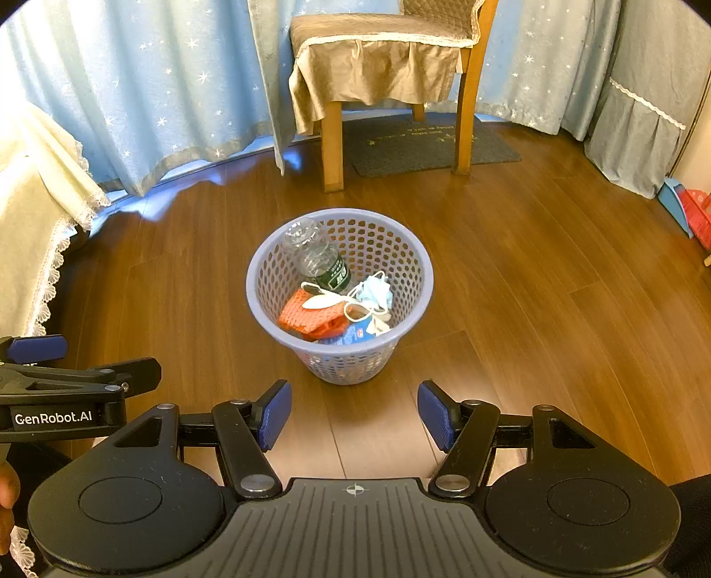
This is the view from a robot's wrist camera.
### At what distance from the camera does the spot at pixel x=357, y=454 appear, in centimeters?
Looks like 49.4 cm.

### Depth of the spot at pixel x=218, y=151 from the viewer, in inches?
About 34.6 in from the camera.

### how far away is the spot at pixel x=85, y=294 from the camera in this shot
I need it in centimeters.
Looks like 69.6 cm.

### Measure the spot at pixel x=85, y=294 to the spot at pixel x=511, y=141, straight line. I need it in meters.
My estimate is 1.478 m.

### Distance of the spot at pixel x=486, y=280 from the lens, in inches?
The depth is 26.6 in.

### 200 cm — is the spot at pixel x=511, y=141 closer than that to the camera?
Yes.

